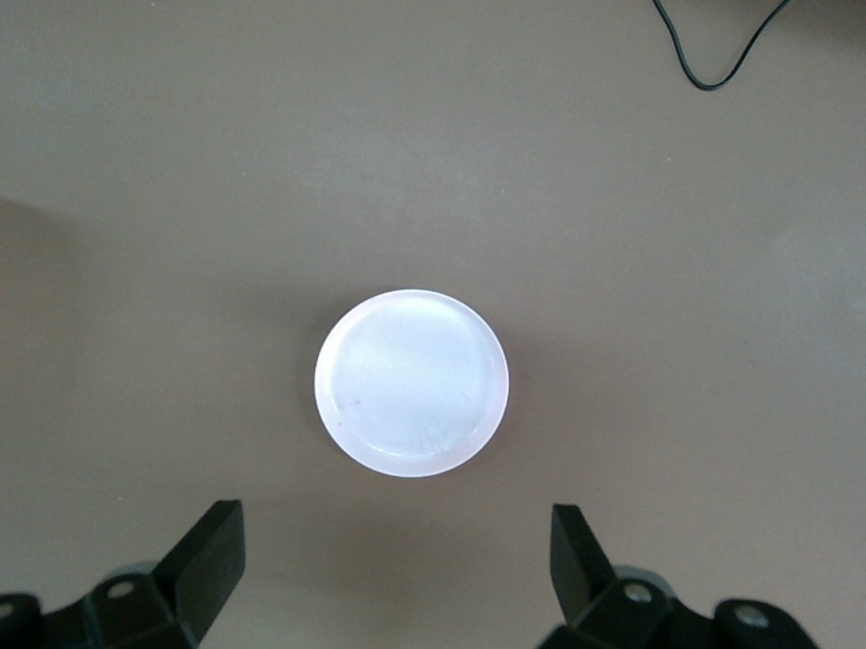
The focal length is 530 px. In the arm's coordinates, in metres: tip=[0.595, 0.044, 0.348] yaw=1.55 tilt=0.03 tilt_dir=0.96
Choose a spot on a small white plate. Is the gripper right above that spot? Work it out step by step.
Small white plate: at (410, 368)
Where the gripper would land: (413, 341)
Gap right in the image: about -0.002 m
Gap up in the image: about -0.027 m
Image right, in the arm's axes = (cos(yaw), sin(yaw)) = (cos(1.55), sin(1.55)) = (0.021, 1.000)
Image up, in the arm's axes = (-sin(yaw), cos(yaw)) = (-1.000, 0.021)
Move = gap right * image right + gap up * image up = -0.002 * (0.021, 1.000) + (-0.027) * (-1.000, 0.021) = (0.027, -0.003) m
Target = tip + move = (0.595, 0.044) + (0.027, -0.003) = (0.622, 0.041) m
Distance to move = sqrt(0.027^2 + (-0.003)^2) = 0.027 m
Lined up (within 0.02 m)? 0.027 >= 0.02, so no
